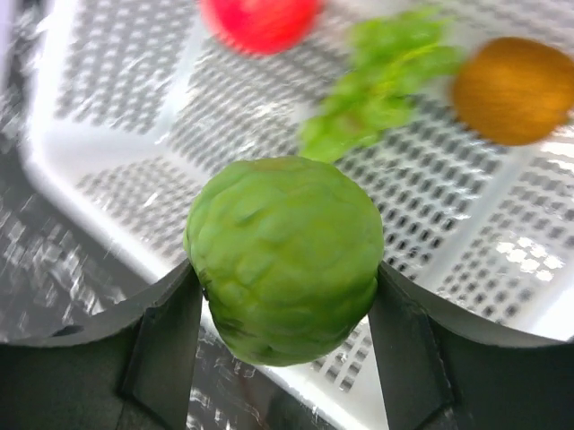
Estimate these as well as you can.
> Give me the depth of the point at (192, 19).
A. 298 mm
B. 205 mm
A
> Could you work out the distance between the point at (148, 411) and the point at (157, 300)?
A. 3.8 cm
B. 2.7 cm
B
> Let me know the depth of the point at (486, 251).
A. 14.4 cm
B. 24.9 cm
B
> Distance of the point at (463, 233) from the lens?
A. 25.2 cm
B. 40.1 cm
A
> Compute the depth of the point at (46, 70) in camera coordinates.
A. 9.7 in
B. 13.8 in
A
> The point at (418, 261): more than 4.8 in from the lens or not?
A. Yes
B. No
A
